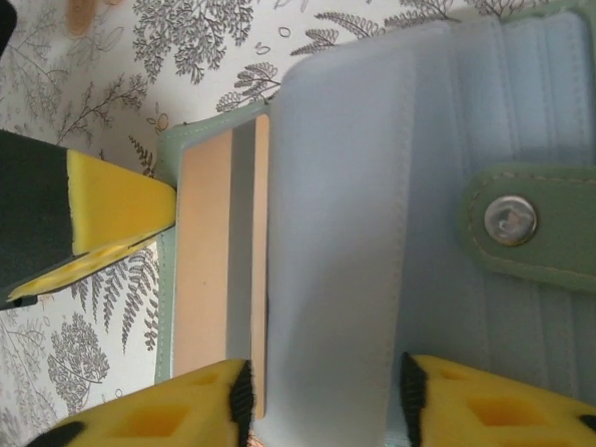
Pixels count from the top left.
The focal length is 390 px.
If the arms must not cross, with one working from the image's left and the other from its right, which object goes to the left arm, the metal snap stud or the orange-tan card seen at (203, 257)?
the orange-tan card
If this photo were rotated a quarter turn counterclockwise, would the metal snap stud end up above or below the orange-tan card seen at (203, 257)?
above
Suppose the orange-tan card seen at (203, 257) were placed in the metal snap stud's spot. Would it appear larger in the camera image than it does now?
yes
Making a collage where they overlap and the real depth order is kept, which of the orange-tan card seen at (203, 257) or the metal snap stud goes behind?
the orange-tan card
